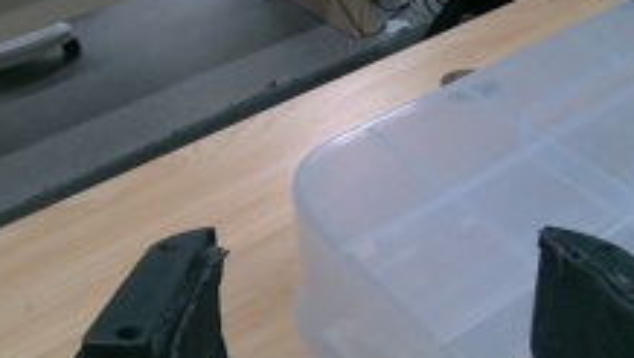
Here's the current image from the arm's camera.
What's the distance to the spot at x=379, y=39 from the camera position? A rough figure will do.
1.9 m
Given 0.8 m, is the spot at x=59, y=18 nearer the camera than that? Write 1 for yes and 0 for no.
0
Could you estimate how much farther the spot at x=225, y=109 is from the camera than the spot at x=36, y=245? A rough figure will do.
1.2 m
In this picture, how far from the camera is the spot at x=126, y=24? A rough figure will do.
2.1 m
What depth would a depth sensor at the camera report for the spot at x=423, y=59? A rough figure will do.
0.6 m
i need the depth for the spot at x=234, y=228
A rough figure will do.
0.5 m
In three-dimensional space, how far apart are the spot at x=126, y=24 and the spot at x=379, y=39? A rough figure will do.
0.8 m
Measure the spot at x=59, y=18 to the spot at x=423, y=59, straight line. A rough figure will do.
1.0 m
